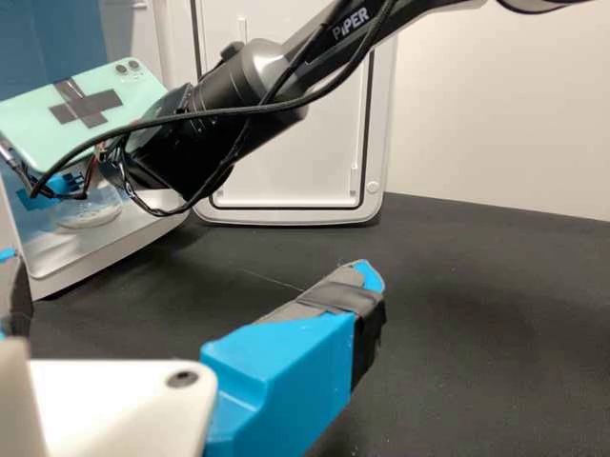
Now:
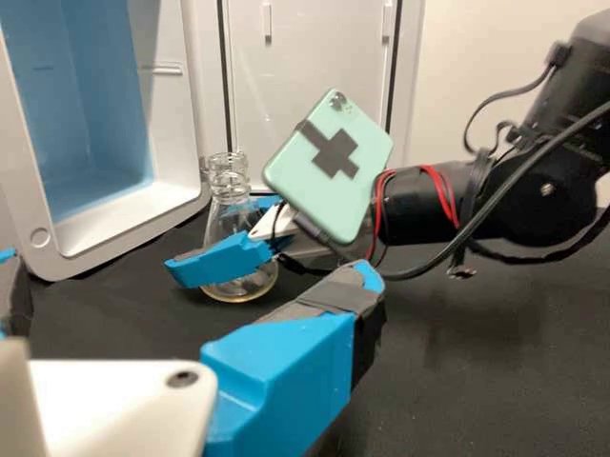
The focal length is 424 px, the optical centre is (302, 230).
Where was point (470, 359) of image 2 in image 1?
[446, 377]
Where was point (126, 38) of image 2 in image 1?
[100, 52]
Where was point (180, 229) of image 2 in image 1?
[157, 246]
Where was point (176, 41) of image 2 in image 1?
[151, 55]
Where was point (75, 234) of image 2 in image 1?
[44, 255]
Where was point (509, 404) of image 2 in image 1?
[484, 423]
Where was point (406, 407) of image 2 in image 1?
[381, 430]
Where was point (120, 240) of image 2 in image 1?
[93, 258]
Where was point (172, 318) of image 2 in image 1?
[145, 340]
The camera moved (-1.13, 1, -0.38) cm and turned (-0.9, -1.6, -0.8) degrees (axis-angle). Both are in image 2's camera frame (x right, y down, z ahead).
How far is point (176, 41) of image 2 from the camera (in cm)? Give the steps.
In image 1: (151, 55)
Lens distortion: small
Corrected for the turn = (151, 55) rotated by (0.9, 1.6, 0.8) degrees = (166, 47)
Parallax in x = 166 − 176 = -10 px
Pixels from centre = 166 − 302 = -136 px
Depth = (focal length × move right − pixels from centre × move ahead) ÷ parallax = (424 × (-1.13) − (-136) × (-0.38)) ÷ (-10) = (-479.12 − 51.68) ÷ (-10) = -530.8 ÷ (-10) = 53.1 cm
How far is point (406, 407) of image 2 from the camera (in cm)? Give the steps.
In image 1: (381, 430)
Lens distortion: small
Corrected for the turn = (381, 430) rotated by (0.9, 1.6, 0.8) degrees = (390, 424)
Parallax in y = 424 − 407 = 17 px
Pixels from centre = 424 − 230 = 194 px
Depth = (focal length × move down − pixels from centre × move ahead) ÷ parallax = (424 × 1 − 194 × (-0.38)) ÷ 17 = (424 − (-73.72)) ÷ 17 = 497.72 ÷ 17 = 29.3 cm
